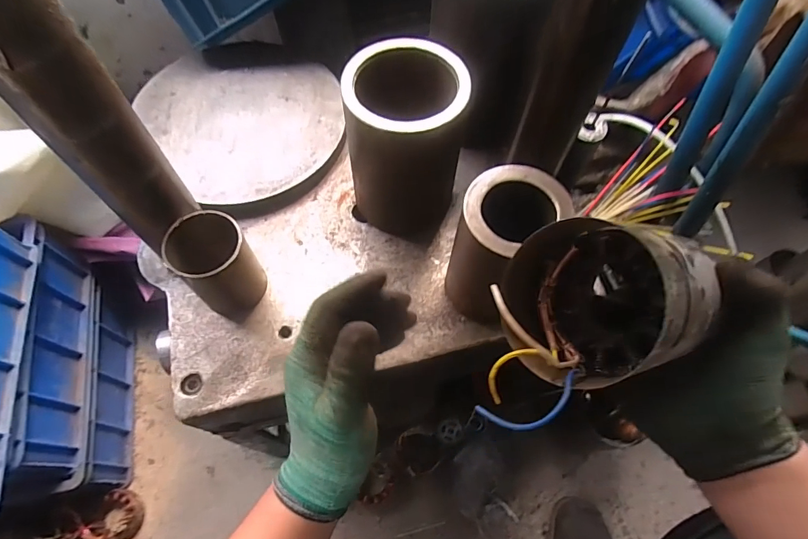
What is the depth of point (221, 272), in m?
0.39
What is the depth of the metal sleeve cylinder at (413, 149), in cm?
43.1
